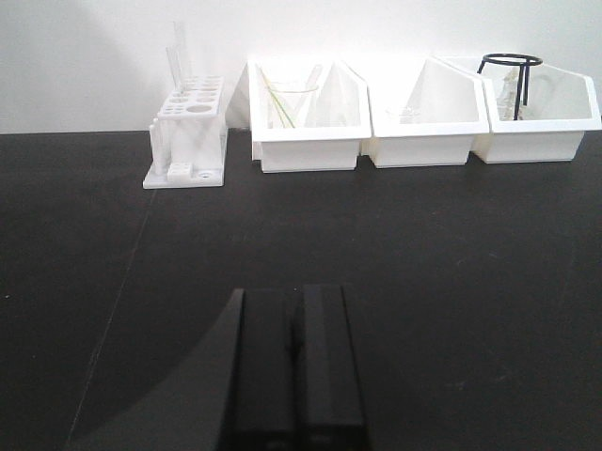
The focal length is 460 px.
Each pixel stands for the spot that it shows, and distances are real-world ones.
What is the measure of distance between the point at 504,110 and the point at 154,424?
72.2 cm

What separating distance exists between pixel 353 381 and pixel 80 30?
30.81 inches

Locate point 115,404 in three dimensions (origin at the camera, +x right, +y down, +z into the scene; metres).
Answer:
(-0.112, 0.129, 0.300)

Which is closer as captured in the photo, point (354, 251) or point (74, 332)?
point (74, 332)

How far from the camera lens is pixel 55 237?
485 millimetres

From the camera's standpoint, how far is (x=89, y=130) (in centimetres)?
79.2

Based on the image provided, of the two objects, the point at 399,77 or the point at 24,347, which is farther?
the point at 399,77

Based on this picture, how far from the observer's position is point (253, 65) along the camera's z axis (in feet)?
2.453

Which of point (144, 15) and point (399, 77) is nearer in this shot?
point (144, 15)

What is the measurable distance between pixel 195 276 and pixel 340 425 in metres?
0.366

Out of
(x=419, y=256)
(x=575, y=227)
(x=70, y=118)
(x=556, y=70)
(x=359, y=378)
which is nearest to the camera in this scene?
(x=359, y=378)

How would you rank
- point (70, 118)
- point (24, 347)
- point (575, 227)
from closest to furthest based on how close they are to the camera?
point (24, 347), point (575, 227), point (70, 118)

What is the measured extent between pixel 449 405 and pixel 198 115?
404mm

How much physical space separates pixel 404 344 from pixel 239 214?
0.815ft

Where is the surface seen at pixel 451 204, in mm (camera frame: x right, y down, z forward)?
(188, 0, 545)

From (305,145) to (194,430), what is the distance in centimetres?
55.8

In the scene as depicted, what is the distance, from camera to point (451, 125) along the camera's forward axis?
23.85 inches

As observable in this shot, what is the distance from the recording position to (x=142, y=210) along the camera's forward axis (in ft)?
1.754

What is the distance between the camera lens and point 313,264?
0.438 m

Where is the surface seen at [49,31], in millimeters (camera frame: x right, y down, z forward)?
(-369, -265, 718)

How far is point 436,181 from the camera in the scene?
0.602m

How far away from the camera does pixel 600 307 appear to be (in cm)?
38.1

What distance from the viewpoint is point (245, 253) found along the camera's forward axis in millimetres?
456
